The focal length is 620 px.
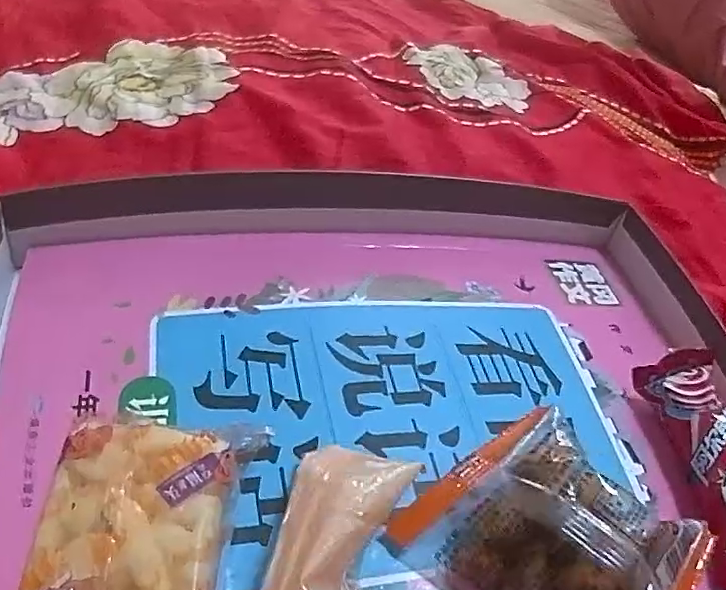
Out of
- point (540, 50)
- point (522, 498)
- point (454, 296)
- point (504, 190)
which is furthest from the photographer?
point (540, 50)

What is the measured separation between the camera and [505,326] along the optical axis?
251 mm

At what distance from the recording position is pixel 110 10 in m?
0.431

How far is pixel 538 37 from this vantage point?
1.613 feet

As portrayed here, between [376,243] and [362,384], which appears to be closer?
[362,384]

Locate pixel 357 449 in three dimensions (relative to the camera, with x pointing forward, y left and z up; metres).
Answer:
(0.192, 0.002, -0.049)

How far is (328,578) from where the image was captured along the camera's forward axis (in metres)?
0.134

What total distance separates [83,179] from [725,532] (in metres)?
0.316

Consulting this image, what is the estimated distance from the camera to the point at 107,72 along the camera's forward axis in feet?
1.175

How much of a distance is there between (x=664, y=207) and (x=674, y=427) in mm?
188

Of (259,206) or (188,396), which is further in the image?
(259,206)

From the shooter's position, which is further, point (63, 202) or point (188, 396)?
point (63, 202)

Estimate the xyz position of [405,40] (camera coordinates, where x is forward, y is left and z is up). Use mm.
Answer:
(455, -30, 202)

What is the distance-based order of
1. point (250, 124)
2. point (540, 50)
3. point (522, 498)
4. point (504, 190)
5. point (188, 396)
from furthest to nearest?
point (540, 50), point (250, 124), point (504, 190), point (188, 396), point (522, 498)

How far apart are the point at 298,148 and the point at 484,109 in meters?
0.139

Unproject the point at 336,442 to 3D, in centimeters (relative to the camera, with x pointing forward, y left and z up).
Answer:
(19.3, 0.9, -4.7)

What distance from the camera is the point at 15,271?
228 millimetres

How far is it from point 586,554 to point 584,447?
67 mm

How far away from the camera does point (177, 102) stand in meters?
0.336

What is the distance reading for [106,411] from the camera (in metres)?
0.188

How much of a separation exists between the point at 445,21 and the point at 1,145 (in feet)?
1.245

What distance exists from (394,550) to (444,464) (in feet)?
0.121

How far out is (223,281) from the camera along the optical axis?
0.791 ft
